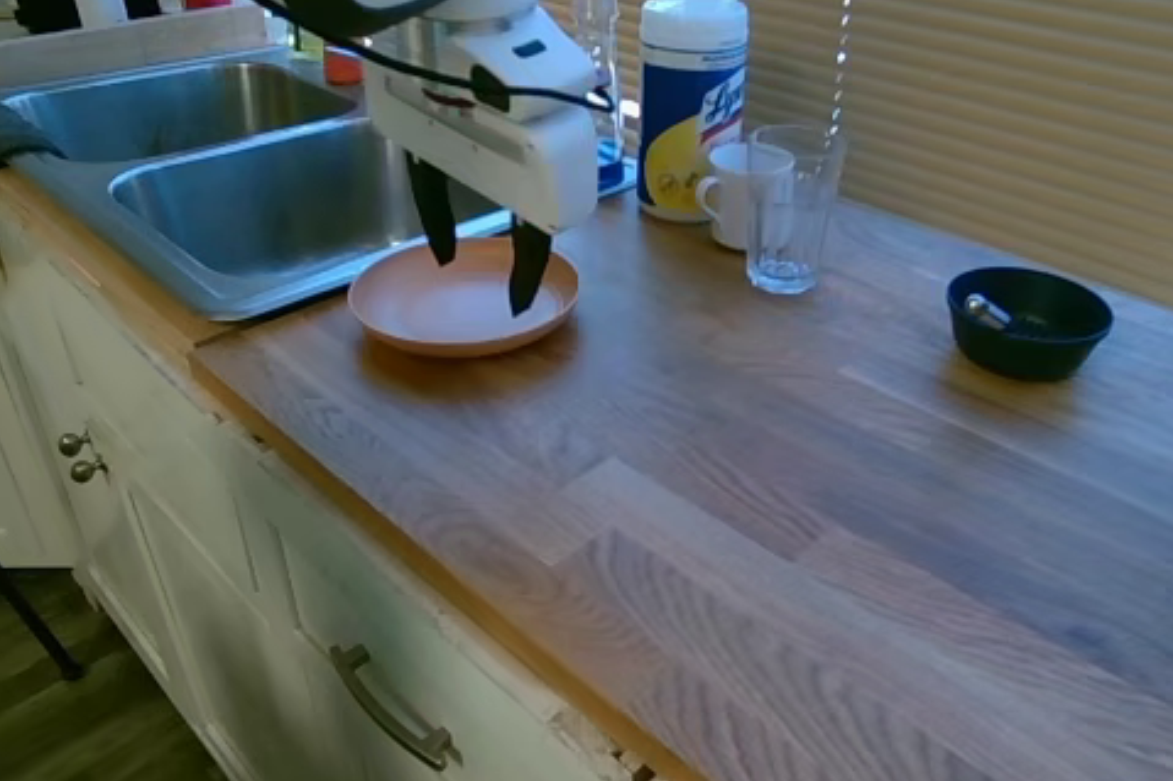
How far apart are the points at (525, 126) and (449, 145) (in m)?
0.096
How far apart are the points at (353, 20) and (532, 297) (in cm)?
25.7
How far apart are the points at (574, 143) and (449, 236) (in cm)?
19.0
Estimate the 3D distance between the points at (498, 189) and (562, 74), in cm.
9.6
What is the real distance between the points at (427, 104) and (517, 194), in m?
0.094
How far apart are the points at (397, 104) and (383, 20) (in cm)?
17.4
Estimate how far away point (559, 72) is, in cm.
55.7
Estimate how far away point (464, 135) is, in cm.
62.0
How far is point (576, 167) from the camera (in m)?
0.579
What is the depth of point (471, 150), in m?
0.622
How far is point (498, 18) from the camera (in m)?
0.552
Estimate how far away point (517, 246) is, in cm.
64.9
